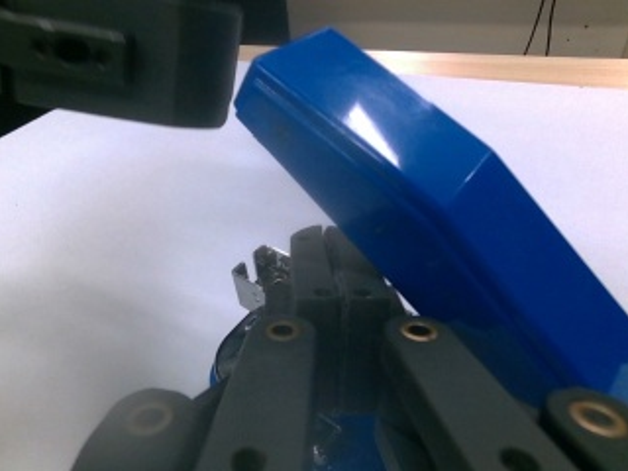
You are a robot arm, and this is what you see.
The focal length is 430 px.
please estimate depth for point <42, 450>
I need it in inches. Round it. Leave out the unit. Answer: 5
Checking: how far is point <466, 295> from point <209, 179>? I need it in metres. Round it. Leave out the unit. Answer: 0.20
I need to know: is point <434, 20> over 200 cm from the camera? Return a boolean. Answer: False
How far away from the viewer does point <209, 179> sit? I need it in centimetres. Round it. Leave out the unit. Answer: 24
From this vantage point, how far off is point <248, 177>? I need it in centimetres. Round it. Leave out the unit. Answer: 24
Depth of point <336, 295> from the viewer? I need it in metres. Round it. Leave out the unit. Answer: 0.08
